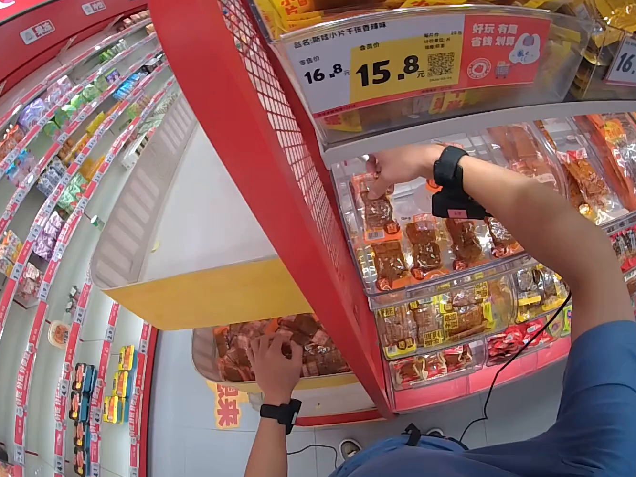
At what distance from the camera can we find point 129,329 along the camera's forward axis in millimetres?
1532

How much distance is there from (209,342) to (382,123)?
603 millimetres

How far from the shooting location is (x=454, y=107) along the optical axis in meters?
0.185

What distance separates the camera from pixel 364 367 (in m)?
0.405

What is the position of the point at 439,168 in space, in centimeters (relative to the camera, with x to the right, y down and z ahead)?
(12.9, -7.4, 28.5)

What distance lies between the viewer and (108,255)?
349mm

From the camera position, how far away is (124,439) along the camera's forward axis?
3.363 ft

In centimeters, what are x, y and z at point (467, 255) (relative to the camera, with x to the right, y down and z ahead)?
(19.7, 2.1, 34.8)

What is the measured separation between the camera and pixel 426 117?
0.195 m

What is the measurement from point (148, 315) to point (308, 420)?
93.3cm

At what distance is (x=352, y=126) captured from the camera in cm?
20.3

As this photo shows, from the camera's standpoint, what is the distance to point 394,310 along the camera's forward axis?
510 millimetres

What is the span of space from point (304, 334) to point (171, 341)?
1431 mm

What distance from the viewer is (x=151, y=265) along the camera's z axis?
16.38 inches

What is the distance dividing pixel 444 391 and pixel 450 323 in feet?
1.941

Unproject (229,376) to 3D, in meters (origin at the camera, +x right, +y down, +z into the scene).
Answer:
(-0.185, 0.293, 0.554)
